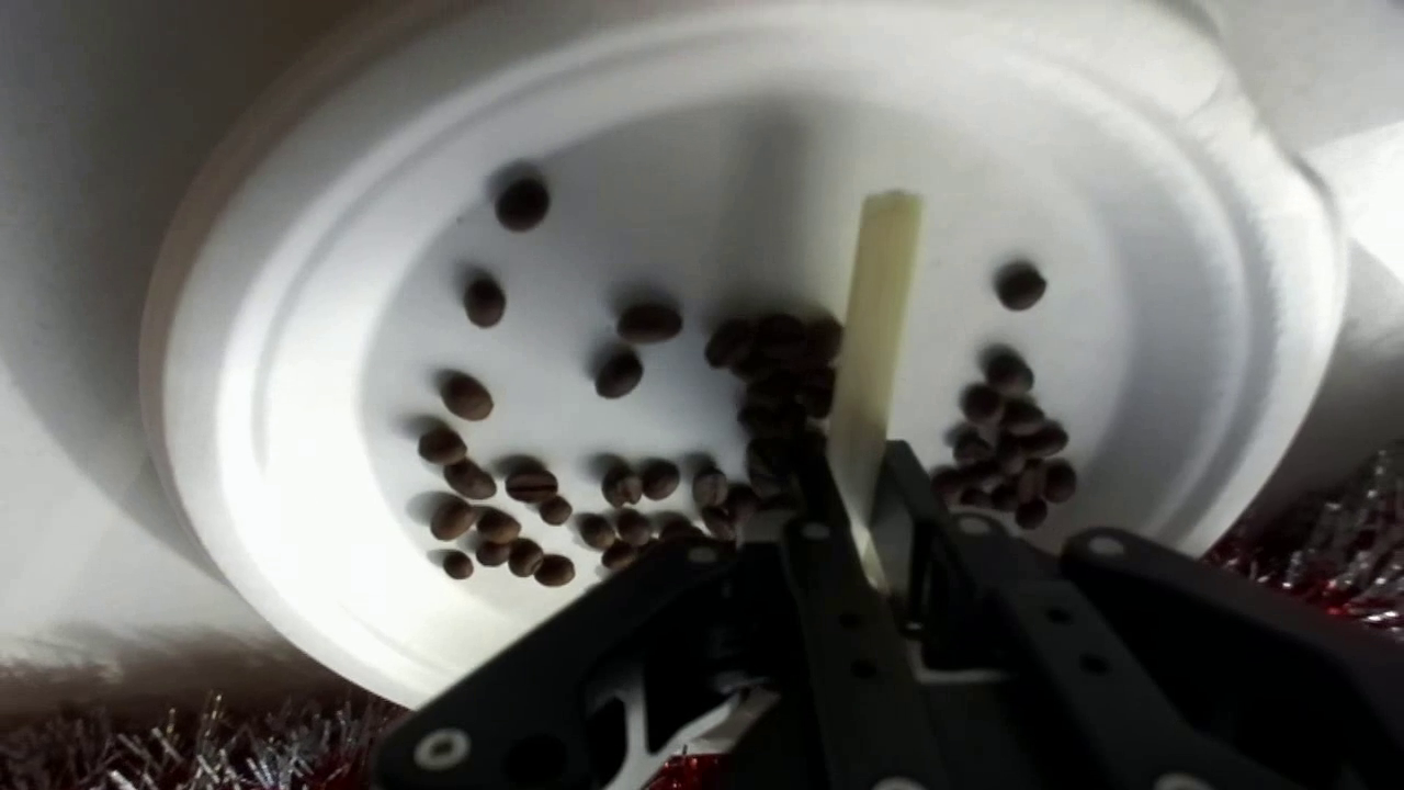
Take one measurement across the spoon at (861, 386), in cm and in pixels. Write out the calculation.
Real size ≈ 1.0 cm
Edge pixels: (836, 384), (893, 390)
Apparent size = sqrt((893 - 836)^2 + (390 - 384)^2) = 57 px
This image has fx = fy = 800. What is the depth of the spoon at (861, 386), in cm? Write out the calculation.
Distance from the camera = focal length * real size / apparent size = 800 * 1.0 / 57 = 14.0 cm
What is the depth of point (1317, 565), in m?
0.212
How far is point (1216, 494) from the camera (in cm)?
17.8
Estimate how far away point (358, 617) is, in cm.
17.7
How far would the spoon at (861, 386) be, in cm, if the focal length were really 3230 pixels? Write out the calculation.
Distance from the camera = focal length * real size / apparent size = 3230 * 1.0 / 57 = 56.7 cm
